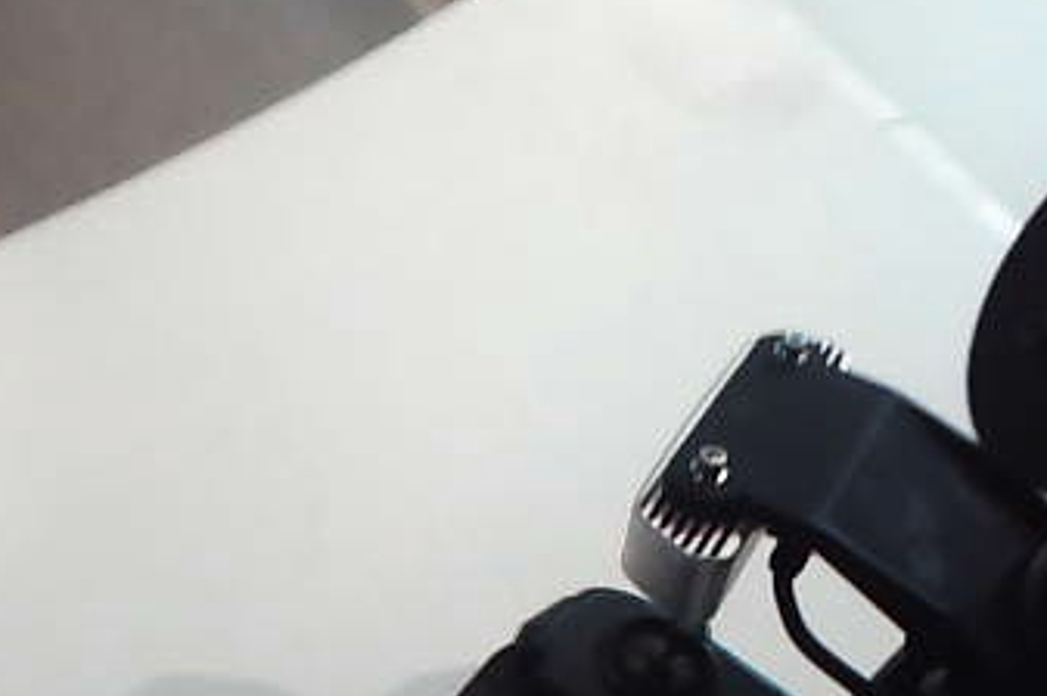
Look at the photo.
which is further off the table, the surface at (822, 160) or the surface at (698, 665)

the surface at (698, 665)

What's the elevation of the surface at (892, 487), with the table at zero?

0.141 metres

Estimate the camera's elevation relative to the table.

0.332 metres

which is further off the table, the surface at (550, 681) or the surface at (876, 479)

the surface at (876, 479)

